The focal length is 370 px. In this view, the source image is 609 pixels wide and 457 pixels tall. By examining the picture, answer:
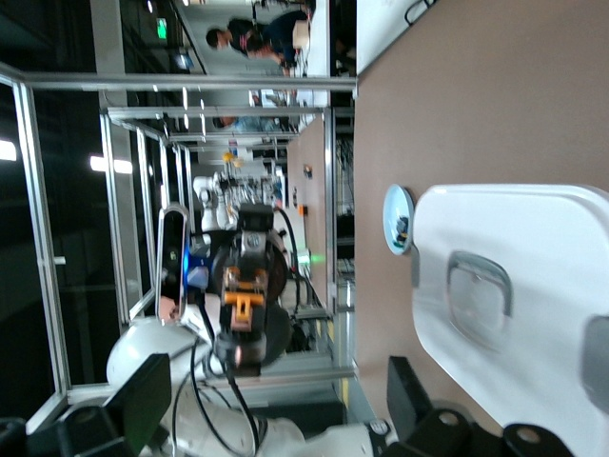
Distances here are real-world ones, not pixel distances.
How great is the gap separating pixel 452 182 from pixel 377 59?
621mm

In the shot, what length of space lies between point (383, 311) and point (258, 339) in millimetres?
956

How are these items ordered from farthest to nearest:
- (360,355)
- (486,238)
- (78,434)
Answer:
(360,355)
(486,238)
(78,434)

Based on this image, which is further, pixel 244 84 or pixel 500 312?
pixel 244 84

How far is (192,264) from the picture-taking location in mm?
388

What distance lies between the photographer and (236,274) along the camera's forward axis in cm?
29.4

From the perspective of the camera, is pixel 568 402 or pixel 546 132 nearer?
pixel 568 402

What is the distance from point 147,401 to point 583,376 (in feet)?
0.985

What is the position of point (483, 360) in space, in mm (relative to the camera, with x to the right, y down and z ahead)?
(188, 138, 388)

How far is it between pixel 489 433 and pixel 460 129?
0.694 m

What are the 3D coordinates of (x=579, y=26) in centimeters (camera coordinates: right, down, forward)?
(32.9, -24.6, 44.2)

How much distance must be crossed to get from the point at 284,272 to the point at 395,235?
705 mm

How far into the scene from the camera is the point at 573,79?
448mm

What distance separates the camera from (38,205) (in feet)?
4.348

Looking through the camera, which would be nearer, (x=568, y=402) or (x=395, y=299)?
(x=568, y=402)

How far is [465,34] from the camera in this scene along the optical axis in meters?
0.675

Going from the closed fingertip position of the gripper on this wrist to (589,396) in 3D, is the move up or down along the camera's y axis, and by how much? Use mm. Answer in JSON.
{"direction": "down", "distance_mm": 62}

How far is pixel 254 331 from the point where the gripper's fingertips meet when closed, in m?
0.136

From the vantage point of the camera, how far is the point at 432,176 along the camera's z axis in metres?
0.827

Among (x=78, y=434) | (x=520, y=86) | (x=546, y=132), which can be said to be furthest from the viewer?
(x=520, y=86)

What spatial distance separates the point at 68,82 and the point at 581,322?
5.119 ft

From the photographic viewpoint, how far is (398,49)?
0.995 metres

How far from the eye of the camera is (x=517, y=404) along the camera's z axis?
339 mm

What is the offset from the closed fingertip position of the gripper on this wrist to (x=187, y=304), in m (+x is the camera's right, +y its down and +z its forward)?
(-0.116, 0.019, 0.228)

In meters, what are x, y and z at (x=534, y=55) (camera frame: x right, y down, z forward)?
(0.319, -0.245, 0.512)

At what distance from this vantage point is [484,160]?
0.632 metres

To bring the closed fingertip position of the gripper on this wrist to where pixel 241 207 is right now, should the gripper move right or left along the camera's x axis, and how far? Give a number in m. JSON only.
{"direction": "left", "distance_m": 0.045}
